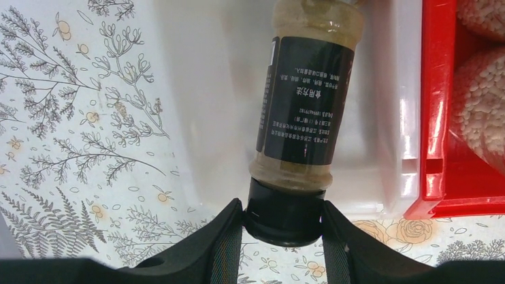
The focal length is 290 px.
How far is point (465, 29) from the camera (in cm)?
17.1
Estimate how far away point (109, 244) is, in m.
0.299
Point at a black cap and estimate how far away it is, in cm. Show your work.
Pixel: (283, 212)
Endpoints: (279, 245), (288, 192)
Size in the image = √((288 - 279)² + (245 - 192)²) = 54 px
True size ≈ 2.4 cm
Distance = focal length · true size / size in the image = 290 · 2.4 / 54 = 12.9 cm
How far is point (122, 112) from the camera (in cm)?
24.0
